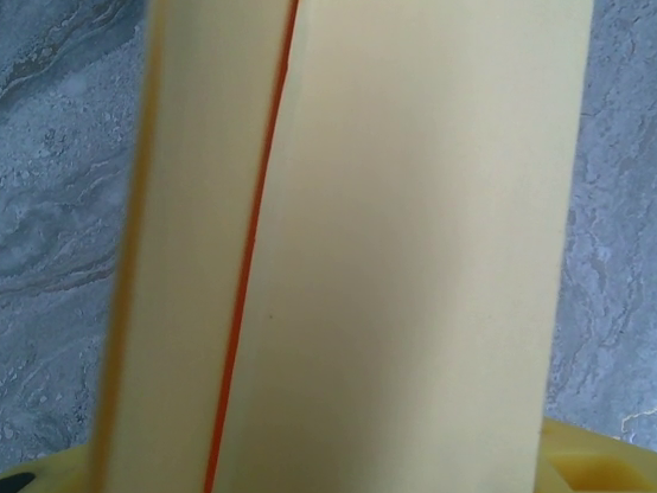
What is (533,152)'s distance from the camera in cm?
6.0

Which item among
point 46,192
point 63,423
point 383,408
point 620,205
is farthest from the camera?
point 46,192

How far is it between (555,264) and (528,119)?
19 millimetres

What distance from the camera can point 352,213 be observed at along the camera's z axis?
58 millimetres

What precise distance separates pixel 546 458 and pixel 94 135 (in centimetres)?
21.8

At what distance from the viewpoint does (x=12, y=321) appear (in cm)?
19.8

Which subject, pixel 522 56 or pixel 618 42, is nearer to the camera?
pixel 522 56

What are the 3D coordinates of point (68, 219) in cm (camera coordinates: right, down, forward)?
(-11.3, -1.1, 20.5)

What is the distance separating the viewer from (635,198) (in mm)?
158

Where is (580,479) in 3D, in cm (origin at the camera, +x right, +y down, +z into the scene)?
(3.8, 3.6, 6.8)

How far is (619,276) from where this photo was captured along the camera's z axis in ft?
0.50

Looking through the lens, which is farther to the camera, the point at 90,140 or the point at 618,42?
the point at 90,140

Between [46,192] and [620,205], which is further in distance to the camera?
[46,192]

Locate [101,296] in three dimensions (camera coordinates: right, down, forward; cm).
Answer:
(-9.2, 2.1, 19.2)

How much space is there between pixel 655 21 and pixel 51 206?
25.9cm

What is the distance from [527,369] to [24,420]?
20.0cm

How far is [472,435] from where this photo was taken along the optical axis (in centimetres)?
5.5

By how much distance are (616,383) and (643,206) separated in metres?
0.06

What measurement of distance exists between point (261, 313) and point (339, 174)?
0.065 feet

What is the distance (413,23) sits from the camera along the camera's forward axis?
2.41 inches

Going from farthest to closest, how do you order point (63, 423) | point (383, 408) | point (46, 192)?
point (46, 192) > point (63, 423) > point (383, 408)

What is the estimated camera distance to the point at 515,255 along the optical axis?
0.191 feet

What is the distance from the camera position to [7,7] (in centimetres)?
24.8
